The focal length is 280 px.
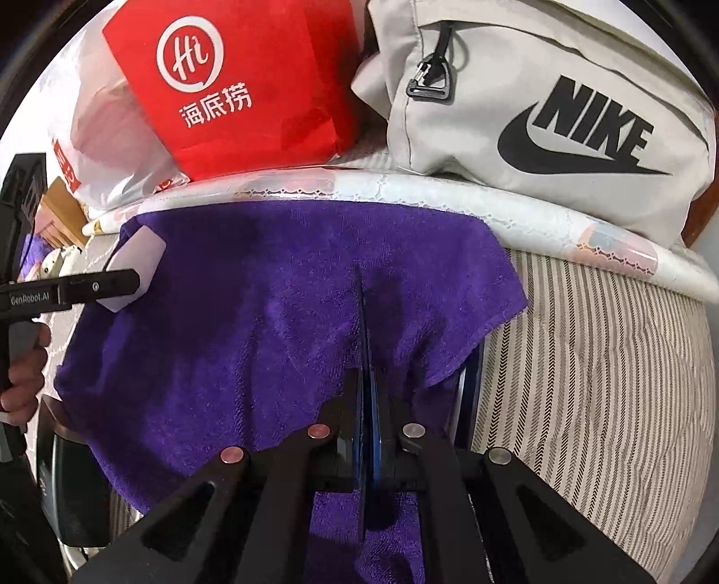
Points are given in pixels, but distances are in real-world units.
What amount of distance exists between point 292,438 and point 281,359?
8.5cm

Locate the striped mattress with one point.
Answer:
(606, 404)

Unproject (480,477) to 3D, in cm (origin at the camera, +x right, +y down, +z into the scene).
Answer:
(3.2, 4.8, 6.2)

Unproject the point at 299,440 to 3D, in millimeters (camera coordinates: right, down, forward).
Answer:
(-19, 39, 72)

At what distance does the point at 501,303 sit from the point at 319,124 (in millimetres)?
203

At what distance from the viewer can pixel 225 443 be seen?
13.2 cm

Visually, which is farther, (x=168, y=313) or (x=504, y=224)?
(x=168, y=313)

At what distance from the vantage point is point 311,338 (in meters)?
0.16

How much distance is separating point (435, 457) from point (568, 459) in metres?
0.11

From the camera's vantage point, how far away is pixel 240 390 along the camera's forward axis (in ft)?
0.48

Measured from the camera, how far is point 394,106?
0.530ft

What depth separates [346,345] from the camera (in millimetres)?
150

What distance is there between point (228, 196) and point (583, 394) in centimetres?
28.1

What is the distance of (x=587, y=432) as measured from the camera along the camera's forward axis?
11.0 centimetres

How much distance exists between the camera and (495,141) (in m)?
0.14

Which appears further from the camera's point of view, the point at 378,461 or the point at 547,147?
the point at 547,147

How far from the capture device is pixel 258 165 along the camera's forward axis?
0.790 ft

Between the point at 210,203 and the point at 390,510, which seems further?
the point at 210,203
